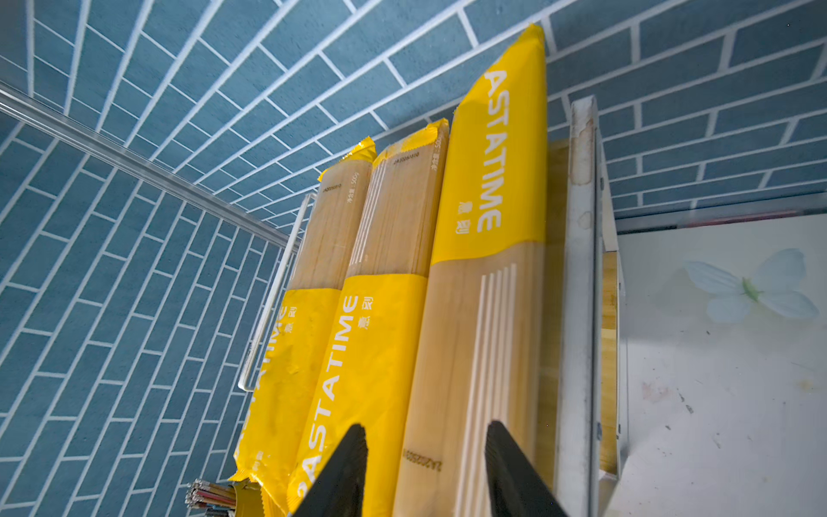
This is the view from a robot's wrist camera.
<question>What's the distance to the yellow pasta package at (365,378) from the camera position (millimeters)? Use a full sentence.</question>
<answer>From where the picture was taken, the yellow pasta package at (365,378) is about 188 millimetres away.</answer>
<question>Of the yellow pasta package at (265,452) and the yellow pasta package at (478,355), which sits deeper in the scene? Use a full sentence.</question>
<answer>When the yellow pasta package at (265,452) and the yellow pasta package at (478,355) are compared by camera distance, the farther is the yellow pasta package at (265,452).</answer>
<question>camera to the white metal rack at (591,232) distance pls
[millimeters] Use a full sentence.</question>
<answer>The white metal rack at (591,232) is at a depth of 161 millimetres.</answer>
